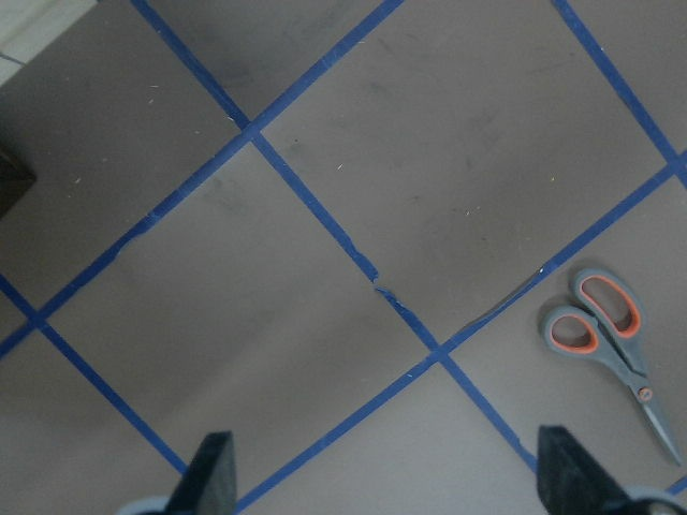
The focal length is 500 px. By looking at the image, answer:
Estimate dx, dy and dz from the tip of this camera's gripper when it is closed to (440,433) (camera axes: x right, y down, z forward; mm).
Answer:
(71, 94, 271)

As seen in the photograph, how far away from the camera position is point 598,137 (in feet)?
1.270

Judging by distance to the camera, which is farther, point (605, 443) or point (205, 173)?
point (605, 443)

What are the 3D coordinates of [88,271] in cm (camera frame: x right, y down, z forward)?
(-21.0, 1.0, 40.7)

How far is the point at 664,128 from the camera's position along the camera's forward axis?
38.6 cm

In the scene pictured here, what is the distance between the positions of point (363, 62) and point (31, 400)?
0.395 m

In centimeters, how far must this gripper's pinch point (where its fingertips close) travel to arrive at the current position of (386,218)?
25.6

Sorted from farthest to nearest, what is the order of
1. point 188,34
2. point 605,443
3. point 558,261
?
1. point 605,443
2. point 558,261
3. point 188,34

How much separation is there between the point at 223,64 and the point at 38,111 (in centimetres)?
15.0

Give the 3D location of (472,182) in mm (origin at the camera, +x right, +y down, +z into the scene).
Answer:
(101, -60, 394)

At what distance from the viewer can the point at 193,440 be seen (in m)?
0.432

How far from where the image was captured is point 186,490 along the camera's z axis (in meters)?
0.113

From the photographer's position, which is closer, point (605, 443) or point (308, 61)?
point (308, 61)

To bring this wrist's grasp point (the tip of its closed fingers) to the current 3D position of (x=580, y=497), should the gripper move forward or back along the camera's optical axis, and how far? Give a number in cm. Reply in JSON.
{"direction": "back", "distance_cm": 4.2}

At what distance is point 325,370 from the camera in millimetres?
422

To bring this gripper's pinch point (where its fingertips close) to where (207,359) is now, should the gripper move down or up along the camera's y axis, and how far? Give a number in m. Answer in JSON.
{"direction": "down", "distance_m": 0.027}

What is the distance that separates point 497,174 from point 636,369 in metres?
0.201

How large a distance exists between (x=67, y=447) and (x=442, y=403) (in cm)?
32.9

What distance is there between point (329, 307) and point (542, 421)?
0.210 metres

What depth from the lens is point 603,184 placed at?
39.3 centimetres

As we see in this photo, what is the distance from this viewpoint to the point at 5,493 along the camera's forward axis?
44.2 cm

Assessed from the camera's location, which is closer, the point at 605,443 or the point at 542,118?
the point at 542,118

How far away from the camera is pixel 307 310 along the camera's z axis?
0.412 metres

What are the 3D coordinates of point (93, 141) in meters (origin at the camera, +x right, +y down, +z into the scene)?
(-0.196, -0.093, 0.389)

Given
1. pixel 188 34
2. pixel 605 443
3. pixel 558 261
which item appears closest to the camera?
pixel 188 34

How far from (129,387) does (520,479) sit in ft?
1.145

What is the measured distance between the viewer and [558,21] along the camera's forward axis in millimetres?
373
